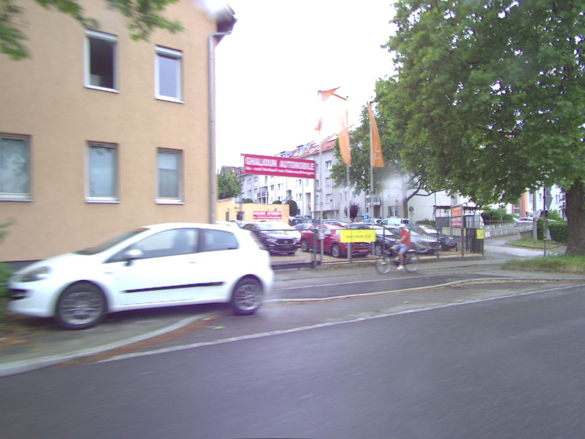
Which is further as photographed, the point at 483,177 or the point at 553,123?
the point at 483,177

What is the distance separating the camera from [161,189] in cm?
1089

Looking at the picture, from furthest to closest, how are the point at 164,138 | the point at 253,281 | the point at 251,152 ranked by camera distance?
the point at 251,152, the point at 164,138, the point at 253,281

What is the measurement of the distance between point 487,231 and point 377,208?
1707 centimetres

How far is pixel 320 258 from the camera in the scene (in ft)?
50.1

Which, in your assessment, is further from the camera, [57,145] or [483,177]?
[483,177]

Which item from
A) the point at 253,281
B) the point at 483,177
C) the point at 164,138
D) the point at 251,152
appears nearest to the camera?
the point at 253,281

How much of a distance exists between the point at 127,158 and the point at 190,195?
2078 millimetres

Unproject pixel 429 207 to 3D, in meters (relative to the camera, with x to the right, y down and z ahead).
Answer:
(18.31, -1.56, 49.30)

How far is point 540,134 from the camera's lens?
36.9 feet

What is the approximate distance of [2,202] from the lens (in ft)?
28.1

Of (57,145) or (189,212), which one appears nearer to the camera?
(57,145)

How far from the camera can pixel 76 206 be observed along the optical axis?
944 centimetres

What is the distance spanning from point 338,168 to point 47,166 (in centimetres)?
3464

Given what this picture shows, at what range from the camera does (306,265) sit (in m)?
13.9

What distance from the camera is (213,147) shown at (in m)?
11.6

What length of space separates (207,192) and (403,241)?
286 inches

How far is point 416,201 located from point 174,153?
41.7 metres

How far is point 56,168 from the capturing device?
919cm

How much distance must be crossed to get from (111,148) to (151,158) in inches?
43.4

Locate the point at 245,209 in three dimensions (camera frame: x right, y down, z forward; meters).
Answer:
(-4.25, -0.88, 32.08)

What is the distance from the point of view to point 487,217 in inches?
1932

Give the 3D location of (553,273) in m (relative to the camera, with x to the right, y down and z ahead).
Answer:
(7.92, 1.57, 11.35)
